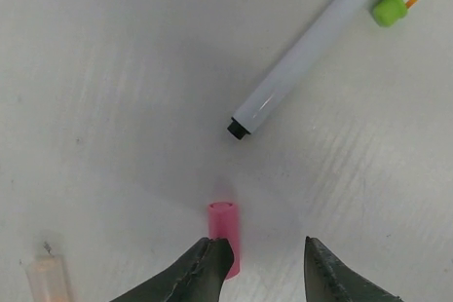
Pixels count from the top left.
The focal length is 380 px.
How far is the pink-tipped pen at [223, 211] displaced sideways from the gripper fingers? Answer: Roughly 0.6 inches to the left.
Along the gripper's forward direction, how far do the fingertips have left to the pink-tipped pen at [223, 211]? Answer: 0.5 inches more.
